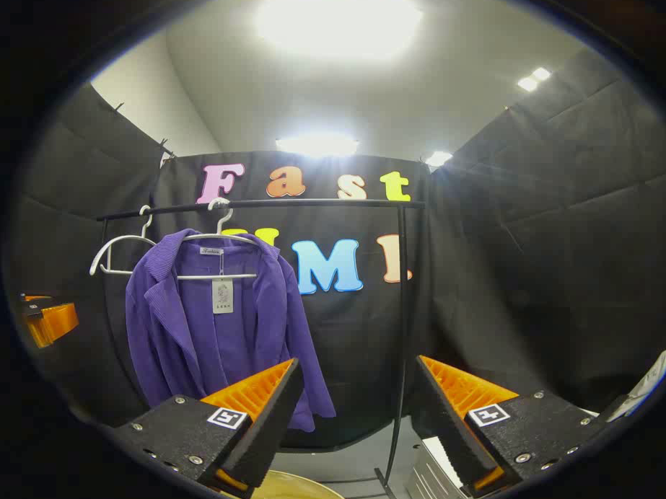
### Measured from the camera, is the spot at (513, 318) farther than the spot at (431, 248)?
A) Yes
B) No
B)

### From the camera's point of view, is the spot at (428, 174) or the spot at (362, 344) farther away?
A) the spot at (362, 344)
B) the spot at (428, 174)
B)

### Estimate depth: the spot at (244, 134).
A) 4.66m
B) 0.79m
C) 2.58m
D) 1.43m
C)

